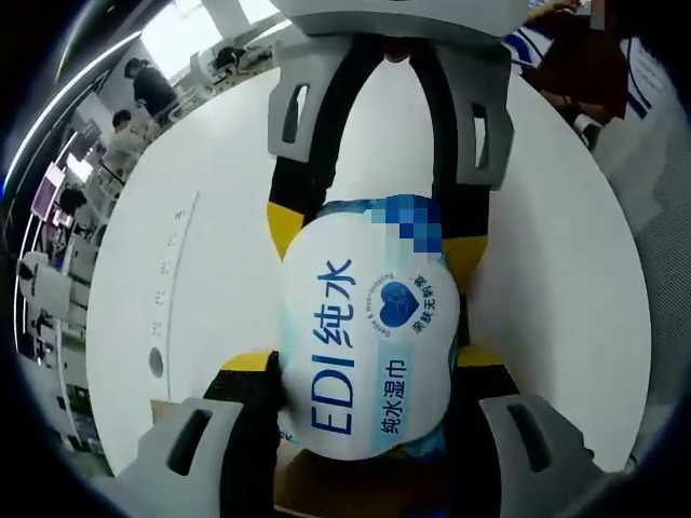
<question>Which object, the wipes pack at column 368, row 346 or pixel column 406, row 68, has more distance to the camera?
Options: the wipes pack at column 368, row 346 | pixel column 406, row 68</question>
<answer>pixel column 406, row 68</answer>
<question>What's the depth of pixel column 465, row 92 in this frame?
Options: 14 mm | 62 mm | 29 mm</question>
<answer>62 mm</answer>
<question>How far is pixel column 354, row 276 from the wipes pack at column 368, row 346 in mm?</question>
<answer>28 mm.</answer>
